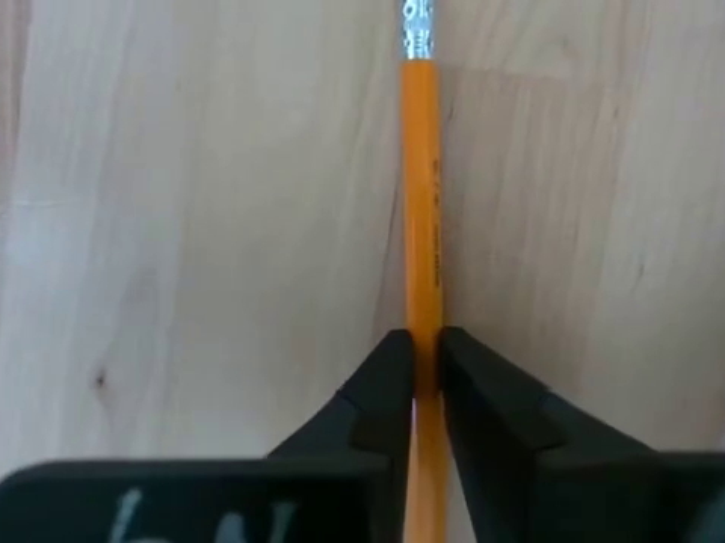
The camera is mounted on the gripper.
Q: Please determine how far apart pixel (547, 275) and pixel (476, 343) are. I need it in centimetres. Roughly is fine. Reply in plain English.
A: Pixel (547, 275) and pixel (476, 343) sit about 2cm from each other.
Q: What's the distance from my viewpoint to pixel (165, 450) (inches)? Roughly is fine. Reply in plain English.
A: Pixel (165, 450) appears at a camera distance of 4in.
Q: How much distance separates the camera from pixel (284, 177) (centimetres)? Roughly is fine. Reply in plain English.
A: The camera is separated from pixel (284, 177) by 10cm.
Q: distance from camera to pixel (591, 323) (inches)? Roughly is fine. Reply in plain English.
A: The z-distance from the camera to pixel (591, 323) is 4in.
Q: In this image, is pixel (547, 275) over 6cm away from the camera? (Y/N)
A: Y
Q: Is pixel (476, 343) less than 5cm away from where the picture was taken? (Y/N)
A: N
